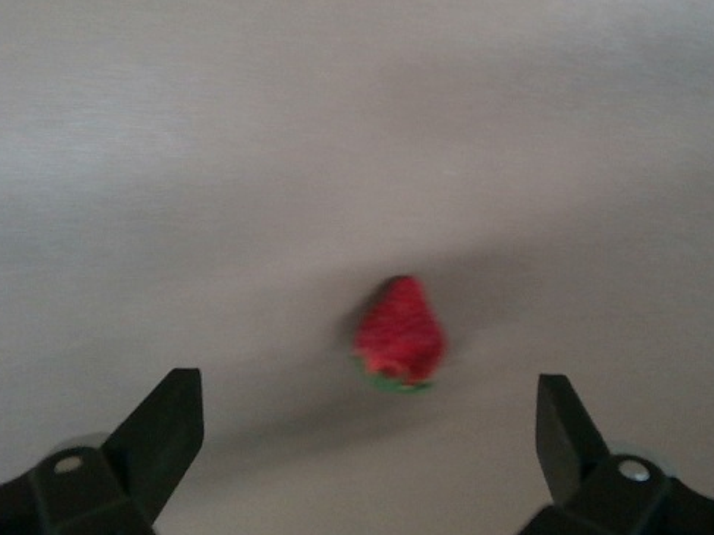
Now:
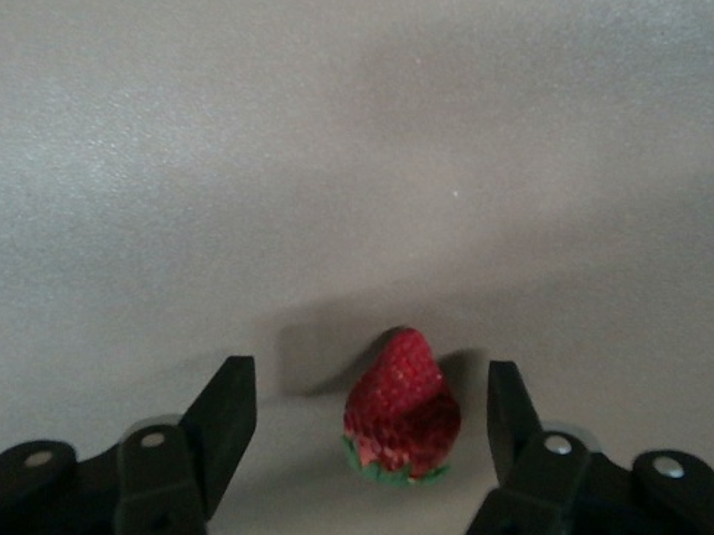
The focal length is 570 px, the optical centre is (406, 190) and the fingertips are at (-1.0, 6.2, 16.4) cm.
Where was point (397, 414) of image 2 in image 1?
[398, 337]
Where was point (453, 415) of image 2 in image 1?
[442, 336]
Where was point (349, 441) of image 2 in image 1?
[356, 358]
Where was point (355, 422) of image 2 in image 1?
[362, 343]
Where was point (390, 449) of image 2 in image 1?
[392, 363]
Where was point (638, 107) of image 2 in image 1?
[591, 113]
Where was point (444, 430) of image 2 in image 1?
[439, 348]
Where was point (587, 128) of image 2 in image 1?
[552, 126]
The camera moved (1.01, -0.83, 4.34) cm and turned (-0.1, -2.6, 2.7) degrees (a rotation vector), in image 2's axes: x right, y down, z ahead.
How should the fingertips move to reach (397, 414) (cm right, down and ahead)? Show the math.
Same point in image 1: (398, 337)
Lens distortion: small
With the camera's turn undone = (398, 337) rotated by (0.1, 2.6, -2.7) degrees = (431, 336)
Parallax in y = 336 − 414 = -78 px
Pixels from centre = 336 − 190 = 146 px
Depth = (focal length × move down − pixels from centre × move ahead) ÷ parallax = (570 × (-0.83) − 146 × 4.34) ÷ (-78) = (-473.1 − 633.64) ÷ (-78) = -1106.74 ÷ (-78) = 14.2 cm
Right of the camera = (x − centre x) × depth ÷ focal length = (397 − 406) × 14.2 ÷ 570 = -0.2 cm
Down from the camera = (y − centre y) × depth ÷ focal length = (414 − 190) × 14.2 ÷ 570 = 5.6 cm
Offset = (right, down, depth) − fingertips = (-0.2, 5.6, 14.2) − (-1.0, 6.2, 16.4) = (0.8, -0.6, -2.2) cm
Between the fingers? yes
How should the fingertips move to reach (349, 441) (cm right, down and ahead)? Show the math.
Same point in image 1: (356, 358)
Lens distortion: small
With the camera's turn undone = (356, 358) rotated by (0.1, 2.6, -2.7) degrees = (390, 358)
Parallax in y = 358 − 441 = -83 px
Pixels from centre = 358 − 190 = 168 px
Depth = (focal length × move down − pixels from centre × move ahead) ÷ parallax = (570 × (-0.83) − 168 × 4.34) ÷ (-83) = (-473.1 − 729.12) ÷ (-83) = -1202.22 ÷ (-83) = 14.5 cm
Right of the camera = (x − centre x) × depth ÷ focal length = (349 − 406) × 14.5 ÷ 570 = -1.4 cm
Down from the camera = (y − centre y) × depth ÷ focal length = (441 − 190) × 14.5 ÷ 570 = 6.4 cm
Offset = (right, down, depth) − fingertips = (-1.4, 6.4, 14.5) − (-1.0, 6.2, 16.4) = (-0.4, 0.2, -1.9) cm
Between the fingers? yes
